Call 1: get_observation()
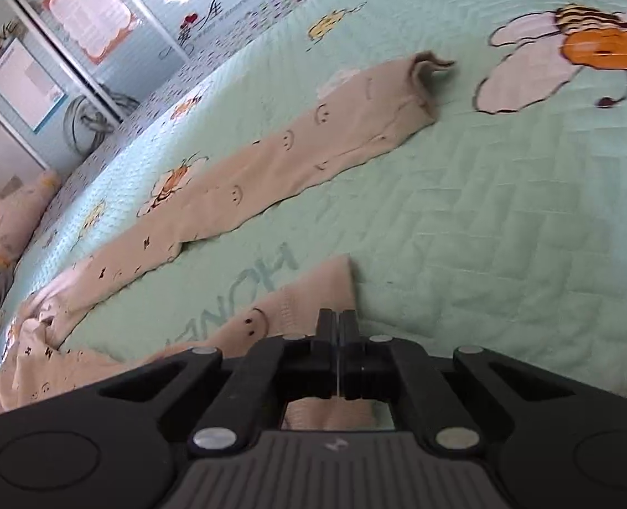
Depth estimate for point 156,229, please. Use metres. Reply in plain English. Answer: Point 156,229 sits 0.404 meters from the camera.
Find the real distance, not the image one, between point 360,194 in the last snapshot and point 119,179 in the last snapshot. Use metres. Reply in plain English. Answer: As the crow flies, point 360,194 in the last snapshot to point 119,179 in the last snapshot is 0.709 meters.
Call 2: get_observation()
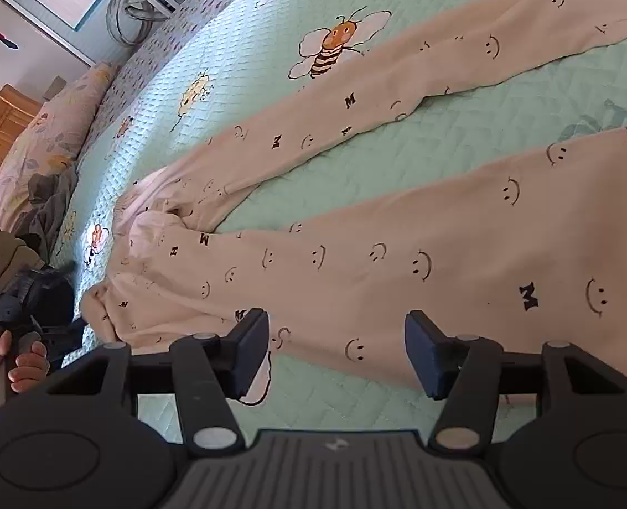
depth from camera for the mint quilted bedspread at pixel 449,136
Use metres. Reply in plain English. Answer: From the lens, the mint quilted bedspread at pixel 449,136 is about 0.257 meters away.
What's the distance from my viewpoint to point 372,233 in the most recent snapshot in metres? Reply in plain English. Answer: Along the camera's viewing axis, point 372,233 in the most recent snapshot is 0.261 meters out.
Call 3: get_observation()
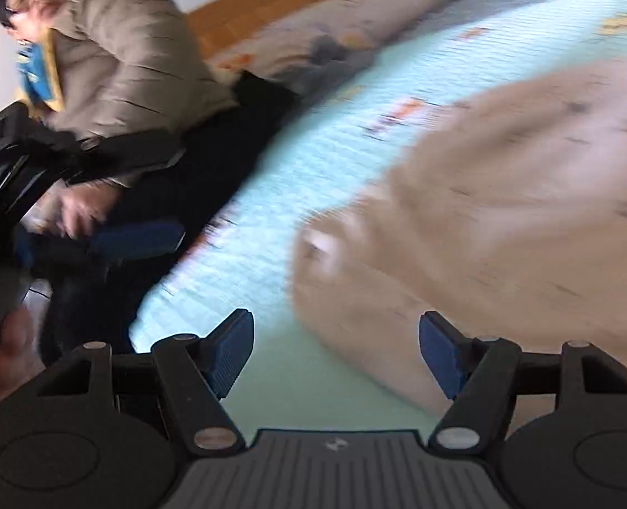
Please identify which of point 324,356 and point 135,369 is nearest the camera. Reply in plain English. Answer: In this photo, of point 324,356 and point 135,369, the one closer to the camera is point 135,369.
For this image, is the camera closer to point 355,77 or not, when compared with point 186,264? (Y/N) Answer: N
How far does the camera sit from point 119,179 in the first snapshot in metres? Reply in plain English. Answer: Measured from the camera, point 119,179 in the first snapshot is 0.787 meters away.
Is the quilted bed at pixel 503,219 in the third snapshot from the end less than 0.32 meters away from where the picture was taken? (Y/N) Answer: Y
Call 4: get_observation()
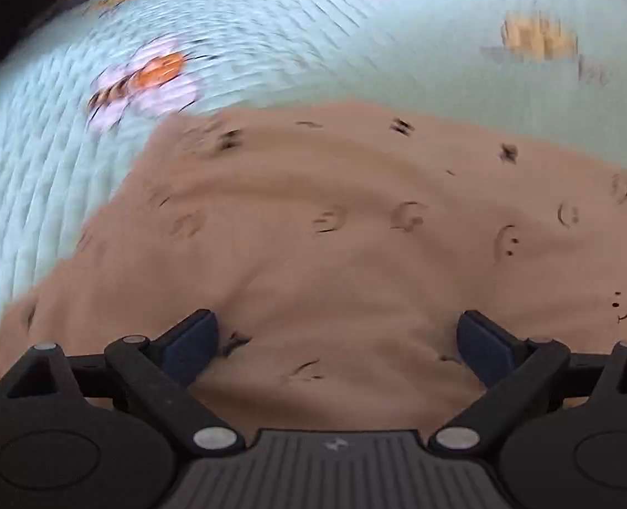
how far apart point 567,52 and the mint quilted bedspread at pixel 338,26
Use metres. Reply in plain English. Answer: The real-world distance between point 567,52 and the mint quilted bedspread at pixel 338,26 is approximately 0.200 meters.
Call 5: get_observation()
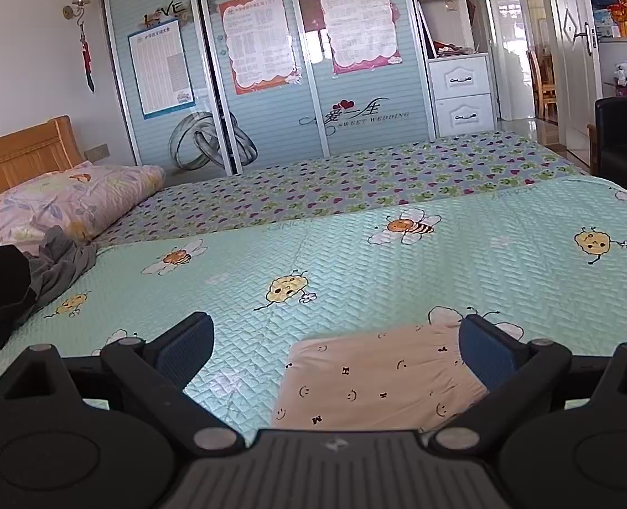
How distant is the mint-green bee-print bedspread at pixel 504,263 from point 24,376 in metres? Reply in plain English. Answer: As the crow flies, point 24,376 to the mint-green bee-print bedspread at pixel 504,263 is 0.709 meters.
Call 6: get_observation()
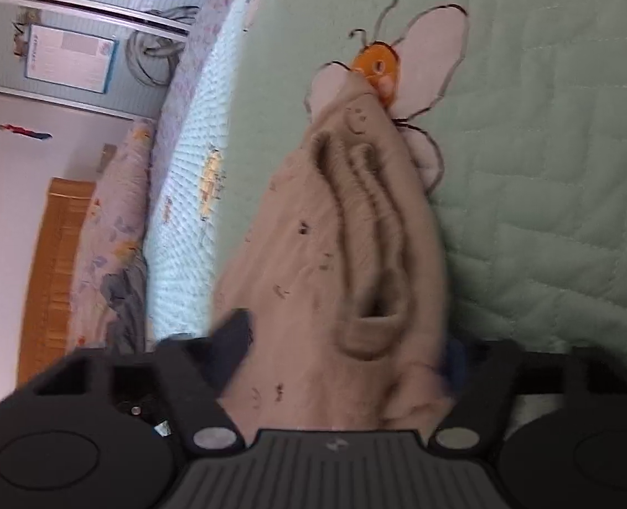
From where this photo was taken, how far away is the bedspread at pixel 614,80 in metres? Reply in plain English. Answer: The bedspread at pixel 614,80 appears at a camera distance of 0.094 meters.
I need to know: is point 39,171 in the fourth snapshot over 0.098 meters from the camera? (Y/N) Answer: Y
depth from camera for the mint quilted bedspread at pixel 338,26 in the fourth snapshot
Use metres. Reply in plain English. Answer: From the lens, the mint quilted bedspread at pixel 338,26 in the fourth snapshot is about 0.310 meters away.
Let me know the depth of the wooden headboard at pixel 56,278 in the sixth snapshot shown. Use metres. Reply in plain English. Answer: From the lens, the wooden headboard at pixel 56,278 in the sixth snapshot shown is about 1.689 meters away.
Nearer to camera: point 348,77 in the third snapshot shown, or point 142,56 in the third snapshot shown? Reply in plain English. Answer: Between point 348,77 in the third snapshot shown and point 142,56 in the third snapshot shown, the lens is nearest to point 142,56 in the third snapshot shown.
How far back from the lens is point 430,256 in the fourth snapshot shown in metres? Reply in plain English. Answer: In camera coordinates, point 430,256 in the fourth snapshot shown has a depth of 0.147 meters.
